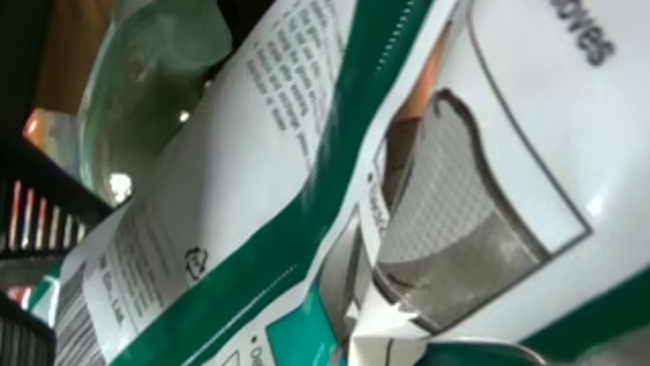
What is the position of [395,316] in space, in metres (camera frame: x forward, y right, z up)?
(0.096, 0.010, -0.020)

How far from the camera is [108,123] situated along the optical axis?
238 millimetres

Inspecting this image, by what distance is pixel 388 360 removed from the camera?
9.1cm

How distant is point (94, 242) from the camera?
0.19 meters

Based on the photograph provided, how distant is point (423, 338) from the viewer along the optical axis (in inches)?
3.66

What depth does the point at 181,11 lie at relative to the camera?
0.22m

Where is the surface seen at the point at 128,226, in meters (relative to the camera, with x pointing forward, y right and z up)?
(0.186, -0.055, -0.013)

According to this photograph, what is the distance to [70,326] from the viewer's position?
18.9 centimetres

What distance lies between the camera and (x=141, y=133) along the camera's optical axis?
0.759 feet

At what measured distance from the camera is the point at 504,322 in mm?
89

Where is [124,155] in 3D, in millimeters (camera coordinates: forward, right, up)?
(238, -71, 9)

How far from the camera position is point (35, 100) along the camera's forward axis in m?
0.42
